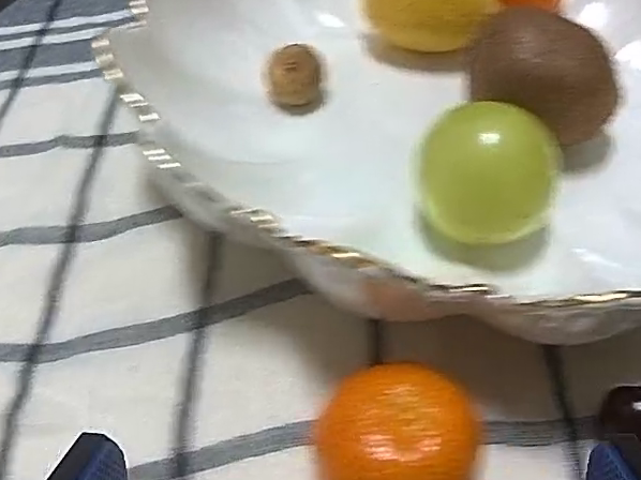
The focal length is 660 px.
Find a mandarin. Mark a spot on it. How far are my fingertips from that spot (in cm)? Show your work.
Where the fingertips would meet: pixel (357, 435), depth ≈ 13.1 cm
Mandarin: pixel (396, 446), depth ≈ 16.0 cm
Forward = object depth - fingertip depth = 16.0 - 13.1 = 2.9 cm
Right of the fingertips ≈ 1.0 cm
Down from the fingertips ≈ 1.1 cm
Distance = √(forward² + right² + down²) = √(2.9² + 1.0² + 1.1²) = 3.3 cm
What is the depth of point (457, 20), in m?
0.271
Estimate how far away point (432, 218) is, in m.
0.217
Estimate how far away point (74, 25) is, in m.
0.339
